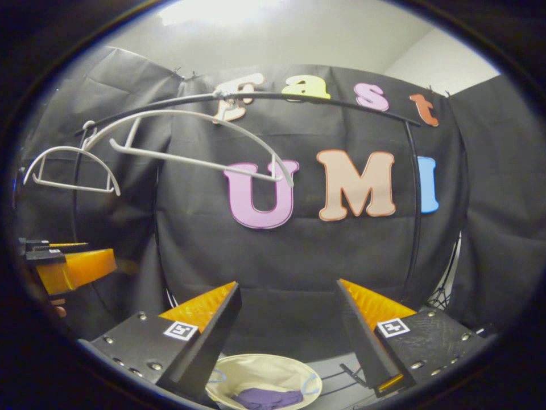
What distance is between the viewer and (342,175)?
641mm

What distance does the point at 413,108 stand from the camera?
63.5cm

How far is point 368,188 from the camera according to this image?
0.639 m

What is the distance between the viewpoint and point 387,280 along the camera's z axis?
2.041 ft

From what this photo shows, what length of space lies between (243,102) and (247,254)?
782mm

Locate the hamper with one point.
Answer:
(238, 366)

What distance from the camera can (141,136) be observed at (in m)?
0.552

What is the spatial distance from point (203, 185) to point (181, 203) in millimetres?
128

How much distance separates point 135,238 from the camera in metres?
0.572

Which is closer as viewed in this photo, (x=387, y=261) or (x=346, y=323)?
(x=346, y=323)

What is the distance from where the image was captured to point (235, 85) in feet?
2.482

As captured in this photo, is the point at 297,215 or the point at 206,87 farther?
the point at 206,87

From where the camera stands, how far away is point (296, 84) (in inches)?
28.43

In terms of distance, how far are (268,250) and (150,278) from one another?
542 millimetres

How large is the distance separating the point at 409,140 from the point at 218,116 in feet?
2.583

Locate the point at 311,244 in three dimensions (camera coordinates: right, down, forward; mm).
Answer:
(147, 171, 672)

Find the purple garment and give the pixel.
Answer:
(267, 398)

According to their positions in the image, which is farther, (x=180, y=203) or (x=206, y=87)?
(x=206, y=87)

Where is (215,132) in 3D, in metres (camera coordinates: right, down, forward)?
(-0.267, -0.377, 0.744)
